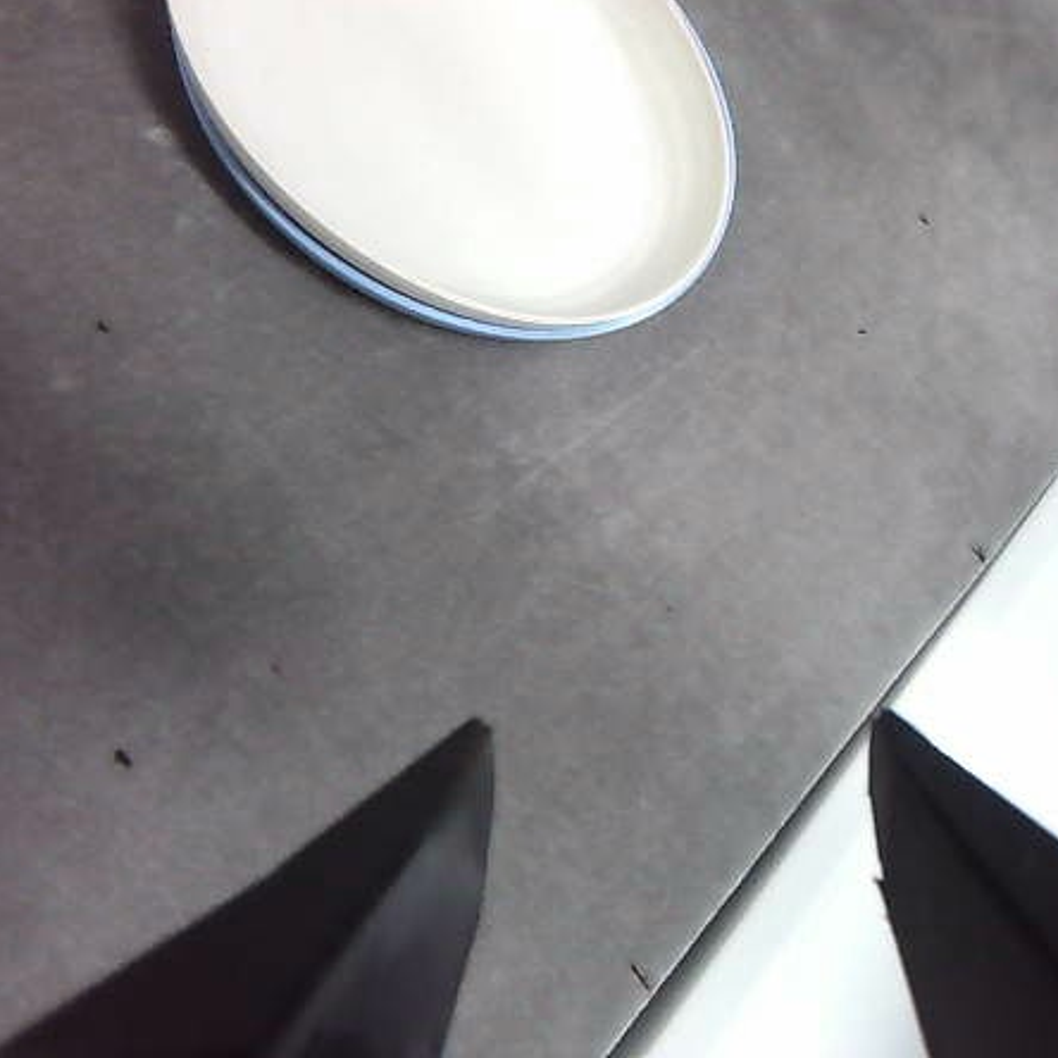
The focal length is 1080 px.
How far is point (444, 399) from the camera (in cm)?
35.7
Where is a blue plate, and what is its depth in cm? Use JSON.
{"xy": [346, 272], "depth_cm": 33.8}
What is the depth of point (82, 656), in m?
0.281
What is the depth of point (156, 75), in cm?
34.4
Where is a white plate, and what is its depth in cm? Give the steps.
Position in the image: (449, 110)
Edges: (203, 127), (732, 127)
Size in the image = 732 − 203 = 529 px
Actual size ≈ 19.3 cm
Distance from the camera = focal length × actual size ÷ size in the image = 1080 × 19.3 ÷ 529 = 39.4 cm
